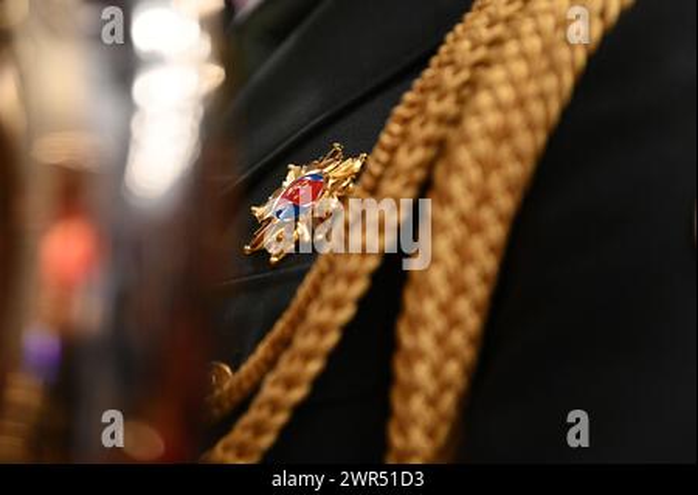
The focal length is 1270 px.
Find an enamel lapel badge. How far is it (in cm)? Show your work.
Location: (303, 202)
Endpoints: (245, 253), (363, 154)
Span in pixels = √((363 − 245)² + (253 − 154)²) = 154 px
Actual span ≈ 4.2 cm
Depth = focal length × actual span / span in pixels = 1270 × 4.2 / 154 = 34.6 cm
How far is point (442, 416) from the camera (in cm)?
27.6
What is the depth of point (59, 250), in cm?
23.6
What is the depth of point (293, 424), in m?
0.291
